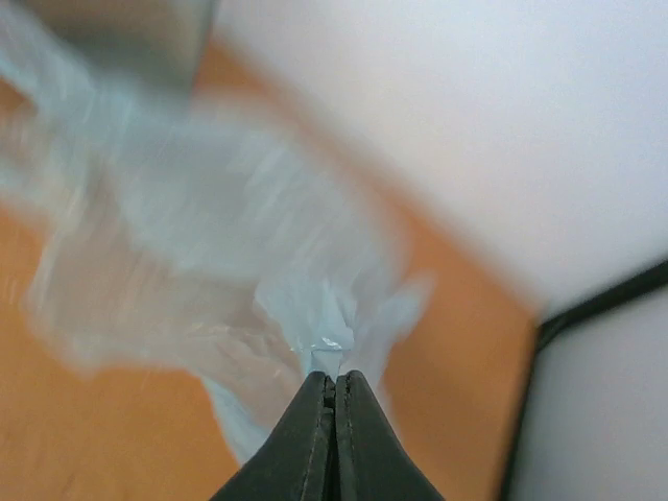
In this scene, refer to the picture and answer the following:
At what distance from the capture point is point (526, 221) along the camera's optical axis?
24.59 inches

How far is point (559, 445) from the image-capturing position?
20.96 inches

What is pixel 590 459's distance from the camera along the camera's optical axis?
18.82 inches

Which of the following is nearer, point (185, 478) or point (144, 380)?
point (185, 478)

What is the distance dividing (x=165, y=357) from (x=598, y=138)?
0.582m

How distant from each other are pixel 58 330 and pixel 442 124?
54.8cm

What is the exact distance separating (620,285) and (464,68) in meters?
0.394

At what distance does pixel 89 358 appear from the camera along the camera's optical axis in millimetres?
381

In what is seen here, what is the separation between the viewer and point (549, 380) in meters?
0.642

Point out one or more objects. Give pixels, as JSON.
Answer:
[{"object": "bag", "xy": [209, 241]}]

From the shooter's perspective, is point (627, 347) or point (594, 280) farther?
point (594, 280)

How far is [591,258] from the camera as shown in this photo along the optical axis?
1.985ft

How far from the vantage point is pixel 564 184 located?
571 millimetres

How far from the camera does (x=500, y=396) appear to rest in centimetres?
58.9

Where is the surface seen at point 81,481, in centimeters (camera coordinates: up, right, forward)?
(-18.6, -20.1, 32.2)

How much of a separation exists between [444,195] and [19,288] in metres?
0.571

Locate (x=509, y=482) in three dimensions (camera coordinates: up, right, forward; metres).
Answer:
(-0.297, 0.223, 0.512)

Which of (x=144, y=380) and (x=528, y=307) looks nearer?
(x=144, y=380)
